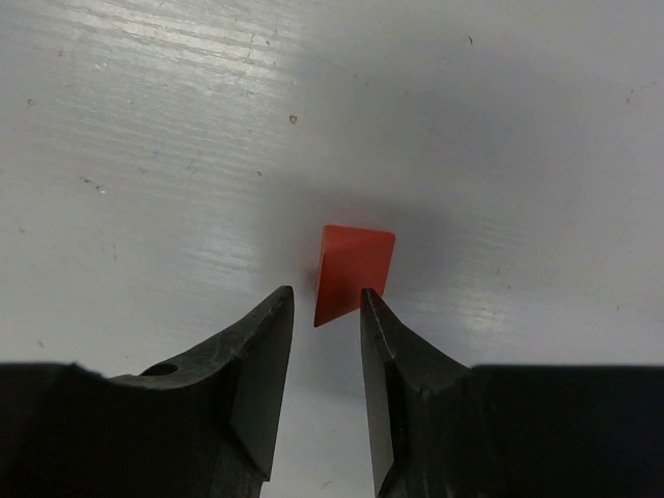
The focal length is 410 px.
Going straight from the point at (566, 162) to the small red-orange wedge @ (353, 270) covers 4 inches.
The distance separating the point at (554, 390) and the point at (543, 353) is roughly 7 inches.
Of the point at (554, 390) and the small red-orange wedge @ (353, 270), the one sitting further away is the small red-orange wedge @ (353, 270).
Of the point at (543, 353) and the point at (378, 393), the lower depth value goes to the point at (378, 393).
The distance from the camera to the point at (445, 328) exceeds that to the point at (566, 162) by 1 inch.
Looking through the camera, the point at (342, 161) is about 6 inches away.
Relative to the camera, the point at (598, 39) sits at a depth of 5 inches.
